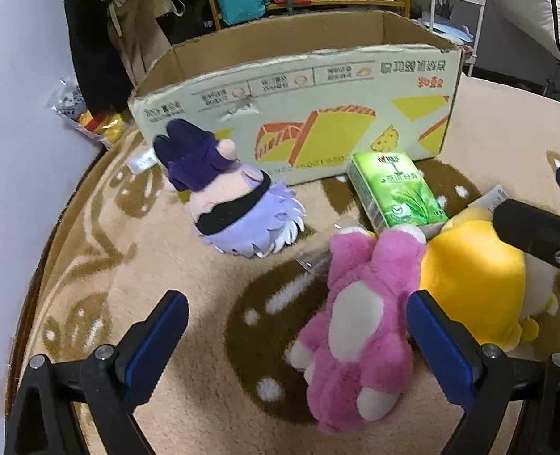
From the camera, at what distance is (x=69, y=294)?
22.4 cm

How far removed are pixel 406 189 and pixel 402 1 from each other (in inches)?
36.85

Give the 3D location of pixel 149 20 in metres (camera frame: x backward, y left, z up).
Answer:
(-0.659, 0.459, 0.687)

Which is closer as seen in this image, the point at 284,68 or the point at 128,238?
the point at 284,68

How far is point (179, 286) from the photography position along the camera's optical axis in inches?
8.00

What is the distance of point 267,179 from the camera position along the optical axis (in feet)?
0.573

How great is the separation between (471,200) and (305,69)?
0.180 meters

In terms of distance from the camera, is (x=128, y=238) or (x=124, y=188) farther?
(x=124, y=188)

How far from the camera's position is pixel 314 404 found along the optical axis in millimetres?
121

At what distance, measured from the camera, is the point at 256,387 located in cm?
15.6

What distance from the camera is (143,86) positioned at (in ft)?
0.551

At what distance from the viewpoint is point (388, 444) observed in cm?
12.0

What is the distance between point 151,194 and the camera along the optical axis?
0.277 metres

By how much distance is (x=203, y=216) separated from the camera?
0.175 metres

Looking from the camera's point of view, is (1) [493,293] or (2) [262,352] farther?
(2) [262,352]

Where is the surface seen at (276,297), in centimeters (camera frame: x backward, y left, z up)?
(-18.8, 0.2, -4.9)

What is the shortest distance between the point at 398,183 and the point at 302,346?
5.12 inches

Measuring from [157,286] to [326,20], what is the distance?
0.306 meters

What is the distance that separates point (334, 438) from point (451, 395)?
105 mm

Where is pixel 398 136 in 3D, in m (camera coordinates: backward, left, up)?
(-0.202, -0.096, 0.074)

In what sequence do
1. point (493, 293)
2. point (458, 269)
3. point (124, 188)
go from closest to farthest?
point (493, 293) < point (458, 269) < point (124, 188)

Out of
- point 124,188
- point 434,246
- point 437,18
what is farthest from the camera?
point 437,18

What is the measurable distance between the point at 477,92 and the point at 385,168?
11.47 inches
